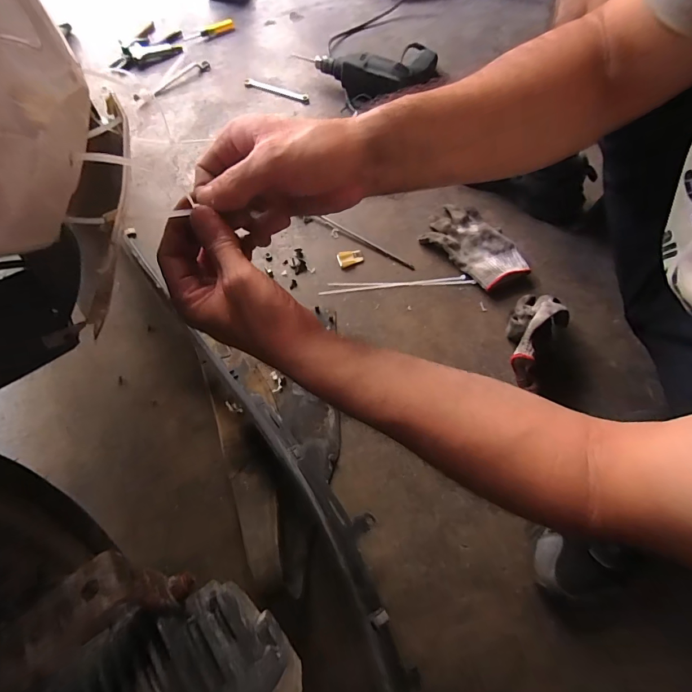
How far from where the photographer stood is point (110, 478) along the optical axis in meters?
0.502

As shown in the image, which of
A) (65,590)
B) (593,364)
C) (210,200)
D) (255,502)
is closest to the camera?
(65,590)

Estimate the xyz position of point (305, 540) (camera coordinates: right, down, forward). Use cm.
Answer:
(-5.0, 24.1, 45.6)

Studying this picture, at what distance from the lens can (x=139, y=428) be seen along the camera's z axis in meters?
0.525

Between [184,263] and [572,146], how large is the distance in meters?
0.333

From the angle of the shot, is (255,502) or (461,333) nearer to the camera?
(255,502)

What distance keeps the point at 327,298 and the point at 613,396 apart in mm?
459

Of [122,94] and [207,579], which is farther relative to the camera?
[122,94]

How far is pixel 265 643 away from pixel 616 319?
685 mm

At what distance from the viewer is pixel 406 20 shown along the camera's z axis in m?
0.958

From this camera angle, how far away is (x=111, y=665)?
135 mm

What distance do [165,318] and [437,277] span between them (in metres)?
0.445

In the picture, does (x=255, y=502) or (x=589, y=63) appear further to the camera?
(x=255, y=502)

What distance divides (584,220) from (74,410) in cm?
90.5

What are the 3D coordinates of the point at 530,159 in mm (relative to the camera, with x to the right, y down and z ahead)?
(157, -158, 312)

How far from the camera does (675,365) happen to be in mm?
384

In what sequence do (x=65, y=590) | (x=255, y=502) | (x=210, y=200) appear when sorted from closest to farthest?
1. (x=65, y=590)
2. (x=210, y=200)
3. (x=255, y=502)

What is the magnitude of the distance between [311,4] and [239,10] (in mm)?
191

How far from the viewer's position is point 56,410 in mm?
539

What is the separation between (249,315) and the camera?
0.791ft

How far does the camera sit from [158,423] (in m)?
0.525

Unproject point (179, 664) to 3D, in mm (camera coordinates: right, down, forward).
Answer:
(-58, 111, 128)

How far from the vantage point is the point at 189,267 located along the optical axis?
26.0cm
